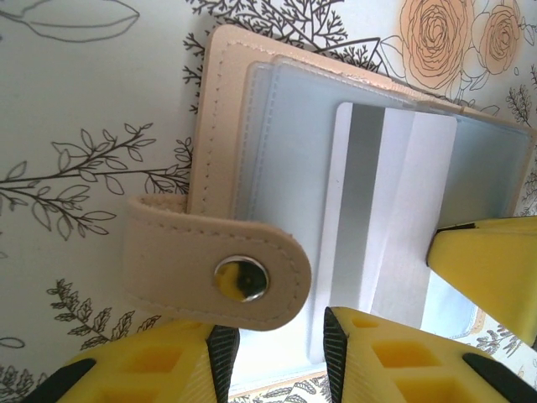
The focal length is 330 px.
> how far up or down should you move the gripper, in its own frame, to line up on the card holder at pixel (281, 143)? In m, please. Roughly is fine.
up: 0.05 m
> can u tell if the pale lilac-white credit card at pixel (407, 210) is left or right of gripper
right
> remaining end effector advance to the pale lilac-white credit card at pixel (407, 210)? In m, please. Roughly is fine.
roughly 0.04 m
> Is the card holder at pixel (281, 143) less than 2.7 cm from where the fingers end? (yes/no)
no
